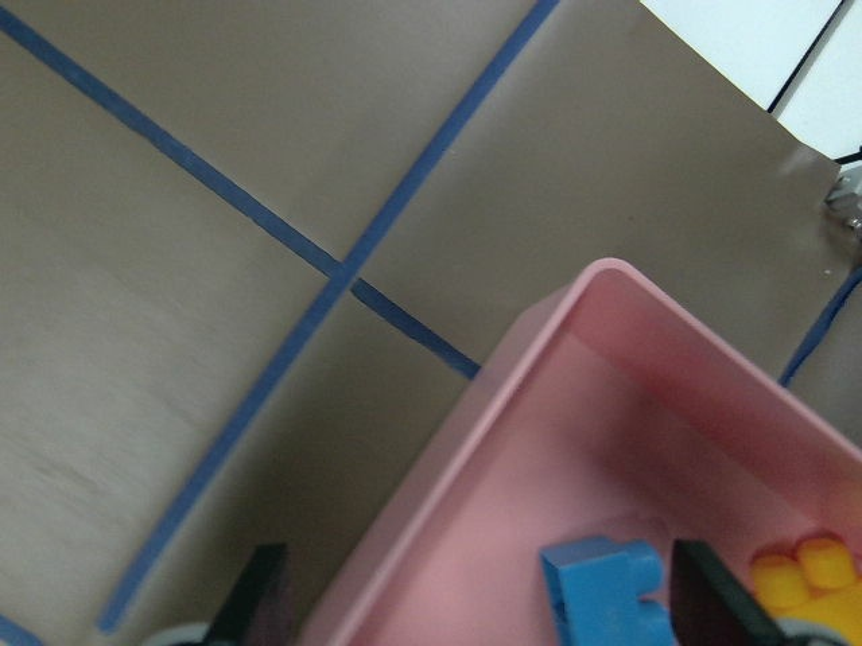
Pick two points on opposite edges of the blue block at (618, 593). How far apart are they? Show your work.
Actual size ≈ 5.5 cm
Opposite edges: (551, 604), (657, 587)
Size in the image = √((657 - 551)² + (604 - 587)²) = 107 px
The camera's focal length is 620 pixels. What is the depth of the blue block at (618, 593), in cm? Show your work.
Distance = focal length · actual size / size in the image = 620 · 5.5 / 107 = 31.9 cm
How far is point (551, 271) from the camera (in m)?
0.350
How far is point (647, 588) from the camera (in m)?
0.317
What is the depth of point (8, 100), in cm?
31.0
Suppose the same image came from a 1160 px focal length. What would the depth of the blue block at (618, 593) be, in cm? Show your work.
Distance = focal length · actual size / size in the image = 1160 · 5.5 / 107 = 59.6 cm
